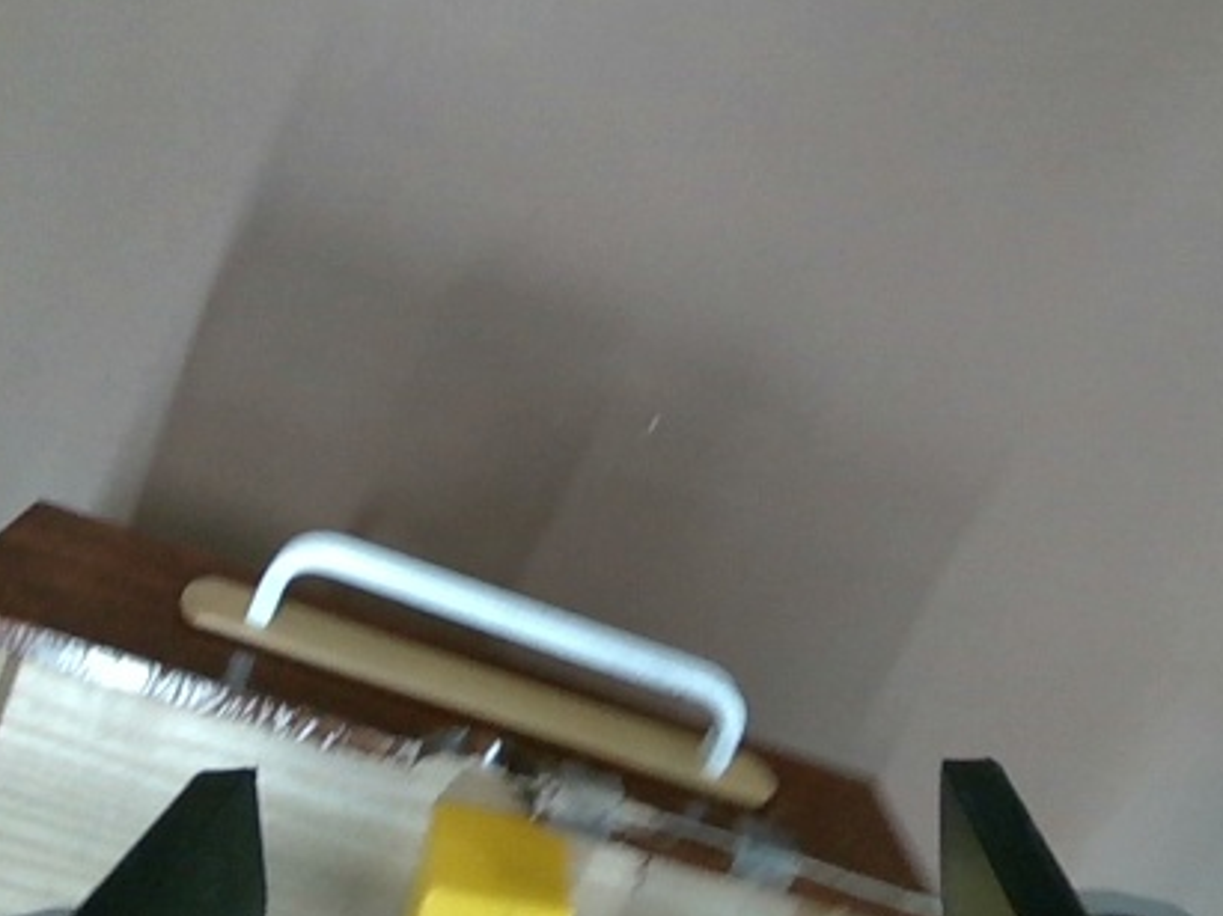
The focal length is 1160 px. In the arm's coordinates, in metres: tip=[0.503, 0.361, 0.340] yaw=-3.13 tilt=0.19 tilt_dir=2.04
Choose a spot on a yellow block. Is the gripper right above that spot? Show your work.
Yellow block: pixel (489, 911)
Going straight down, the gripper lands at: (578, 281)
Gap right in the image ≈ -0.036 m
Gap up in the image ≈ -0.169 m
Image right, in the arm's axes = (cos(yaw), sin(yaw)) = (cos(-3.13), sin(-3.13)) = (-1.000, -0.012)
Image up, in the arm's axes = (-sin(yaw), cos(yaw)) = (0.012, -1.000)
Move = gap right × image right + gap up × image up = -0.036 × (-1.000, -0.012) + (-0.169) × (0.012, -1.000) = (0.034, 0.169) m
Goal = tip + move = (0.503, 0.361) + (0.034, 0.169) = (0.537, 0.530) m
Length of the move = √(0.034² + 0.169²) = 0.172 m
Lined up (within 0.02 m)? 0.172 ≥ 0.02, so no
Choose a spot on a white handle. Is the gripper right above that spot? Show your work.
White handle: pixel (471, 602)
Going straight down, the gripper lands at: (578, 281)
Gap right in the image ≈ -0.038 m
Gap up in the image ≈ -0.072 m
Image right, in the arm's axes = (cos(yaw), sin(yaw)) = (cos(-3.13), sin(-3.13)) = (-1.000, -0.012)
Image up, in the arm's axes = (-sin(yaw), cos(yaw)) = (0.012, -1.000)
Move = gap right × image right + gap up × image up = -0.038 × (-1.000, -0.012) + (-0.072) × (0.012, -1.000) = (0.037, 0.072) m
Goal = tip + move = (0.503, 0.361) + (0.037, 0.072) = (0.540, 0.433) m
Length of the move = √(0.037² + 0.072²) = 0.081 m
Lined up (within 0.02 m)? 0.081 ≥ 0.02, so no
